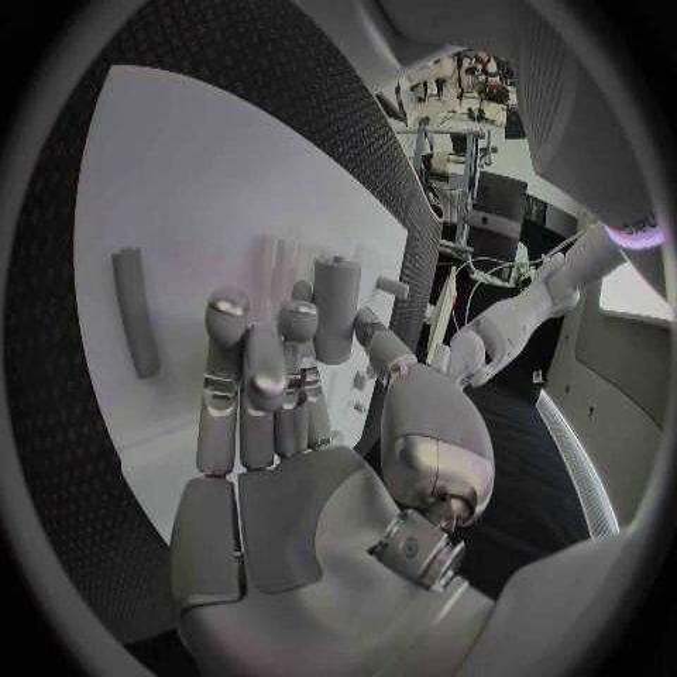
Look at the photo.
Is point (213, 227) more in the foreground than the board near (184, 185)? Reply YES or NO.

NO

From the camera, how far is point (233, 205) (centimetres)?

The camera is 9 cm from point (233, 205).

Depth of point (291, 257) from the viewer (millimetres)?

Roughly 135 mm from the viewpoint.

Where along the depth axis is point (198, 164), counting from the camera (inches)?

I'd estimate 3 in.

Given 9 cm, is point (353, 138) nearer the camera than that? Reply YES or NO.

NO

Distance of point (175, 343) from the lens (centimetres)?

The camera is 9 cm from point (175, 343).

